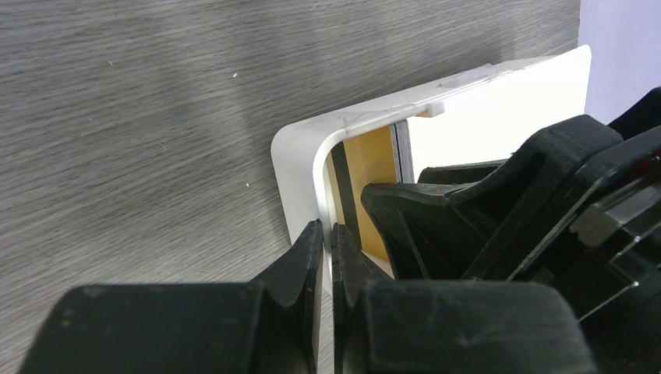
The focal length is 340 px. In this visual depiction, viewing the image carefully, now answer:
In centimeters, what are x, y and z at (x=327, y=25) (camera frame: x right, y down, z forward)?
(-0.2, -9.5, 19.7)

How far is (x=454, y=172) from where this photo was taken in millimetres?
178

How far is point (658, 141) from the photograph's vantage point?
7.7 centimetres

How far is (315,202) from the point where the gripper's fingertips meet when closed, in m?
0.016

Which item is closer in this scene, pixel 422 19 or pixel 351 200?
pixel 351 200

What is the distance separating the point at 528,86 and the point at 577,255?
269 millimetres

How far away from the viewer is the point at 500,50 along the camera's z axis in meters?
0.307

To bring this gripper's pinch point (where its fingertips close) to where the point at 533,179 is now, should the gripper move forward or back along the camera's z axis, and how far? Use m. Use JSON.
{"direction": "back", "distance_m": 0.068}

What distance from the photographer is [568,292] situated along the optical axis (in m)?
0.086

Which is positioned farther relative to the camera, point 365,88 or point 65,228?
point 365,88

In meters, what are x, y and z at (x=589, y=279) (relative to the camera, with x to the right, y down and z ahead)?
(0.062, 0.022, 0.079)

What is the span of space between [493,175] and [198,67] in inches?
5.44

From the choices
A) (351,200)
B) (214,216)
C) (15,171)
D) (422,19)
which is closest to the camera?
(15,171)

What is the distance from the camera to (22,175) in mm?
130

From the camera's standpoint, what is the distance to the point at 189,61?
0.516 ft

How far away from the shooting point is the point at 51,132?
133mm

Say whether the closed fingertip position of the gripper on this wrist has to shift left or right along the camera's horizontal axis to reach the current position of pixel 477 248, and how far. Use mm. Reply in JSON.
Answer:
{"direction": "right", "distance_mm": 55}

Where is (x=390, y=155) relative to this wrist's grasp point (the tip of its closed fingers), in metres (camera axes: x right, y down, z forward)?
(0.034, -0.035, 0.023)

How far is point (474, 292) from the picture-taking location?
33 millimetres

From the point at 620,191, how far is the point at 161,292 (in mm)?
92

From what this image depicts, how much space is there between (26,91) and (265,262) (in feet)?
0.444

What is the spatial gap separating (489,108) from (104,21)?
0.279 m

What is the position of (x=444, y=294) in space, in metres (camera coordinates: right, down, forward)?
(0.011, 0.010, 0.033)

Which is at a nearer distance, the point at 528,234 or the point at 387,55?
the point at 528,234

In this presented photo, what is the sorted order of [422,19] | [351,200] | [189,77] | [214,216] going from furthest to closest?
[422,19] > [351,200] > [214,216] > [189,77]

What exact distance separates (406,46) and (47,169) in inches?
8.56

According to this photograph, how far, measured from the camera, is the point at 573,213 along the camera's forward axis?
76mm
